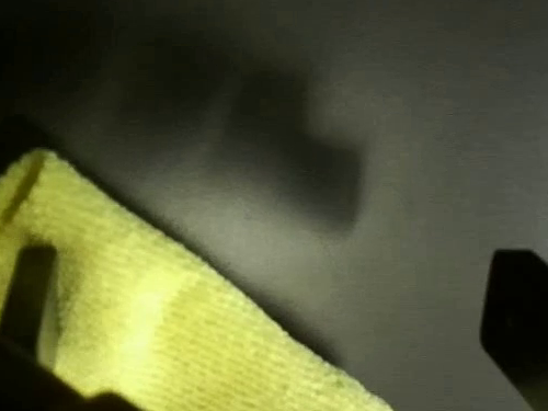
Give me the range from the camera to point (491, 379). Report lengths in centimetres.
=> 23.8
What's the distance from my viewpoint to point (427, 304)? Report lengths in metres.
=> 0.219
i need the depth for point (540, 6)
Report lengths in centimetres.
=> 19.9
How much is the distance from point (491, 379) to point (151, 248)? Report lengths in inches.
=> 4.6
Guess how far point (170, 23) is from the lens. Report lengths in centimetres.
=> 16.2
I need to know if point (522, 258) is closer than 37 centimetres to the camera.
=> yes
